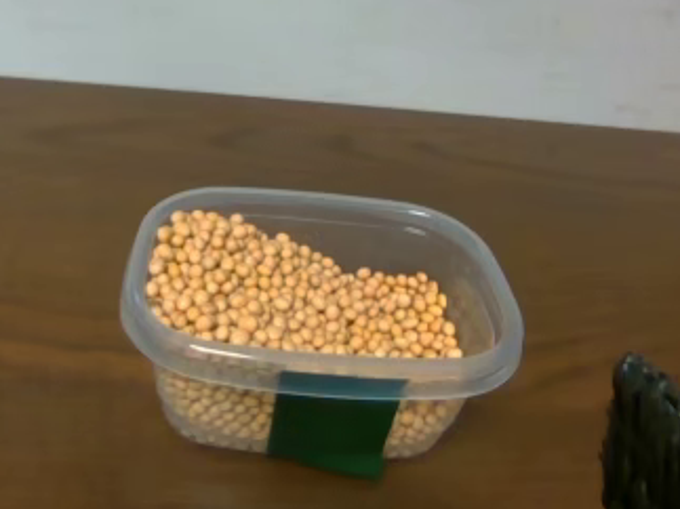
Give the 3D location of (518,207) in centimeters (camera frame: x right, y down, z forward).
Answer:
(12.6, -3.5, 50.7)

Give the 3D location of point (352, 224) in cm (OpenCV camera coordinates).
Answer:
(0.5, -1.5, 33.9)

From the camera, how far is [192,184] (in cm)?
46.5

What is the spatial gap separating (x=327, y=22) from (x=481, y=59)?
14.4 centimetres

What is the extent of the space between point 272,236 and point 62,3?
1.126 ft

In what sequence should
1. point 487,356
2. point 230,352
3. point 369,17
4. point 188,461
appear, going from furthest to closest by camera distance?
point 369,17, point 188,461, point 487,356, point 230,352

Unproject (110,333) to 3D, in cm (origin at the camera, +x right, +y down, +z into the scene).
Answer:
(-11.6, 4.0, 33.7)

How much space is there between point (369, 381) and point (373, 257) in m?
0.108

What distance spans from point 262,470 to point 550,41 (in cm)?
48.1

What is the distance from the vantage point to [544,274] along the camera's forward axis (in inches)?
17.44

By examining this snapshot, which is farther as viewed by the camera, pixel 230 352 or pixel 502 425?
pixel 502 425

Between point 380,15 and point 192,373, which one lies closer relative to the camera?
point 192,373

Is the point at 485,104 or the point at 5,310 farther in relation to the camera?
the point at 485,104

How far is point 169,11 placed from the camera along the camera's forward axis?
550 millimetres

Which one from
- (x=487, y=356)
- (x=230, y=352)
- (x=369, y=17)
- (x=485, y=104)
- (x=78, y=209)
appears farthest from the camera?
(x=485, y=104)

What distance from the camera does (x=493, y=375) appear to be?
25.9 cm

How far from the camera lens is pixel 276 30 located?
57.4 cm

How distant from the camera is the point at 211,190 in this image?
322 mm

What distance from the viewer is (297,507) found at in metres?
0.280

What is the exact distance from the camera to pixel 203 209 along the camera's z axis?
319 mm

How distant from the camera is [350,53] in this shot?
1.959 ft

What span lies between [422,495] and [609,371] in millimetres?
140

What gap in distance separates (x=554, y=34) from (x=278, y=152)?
0.909ft
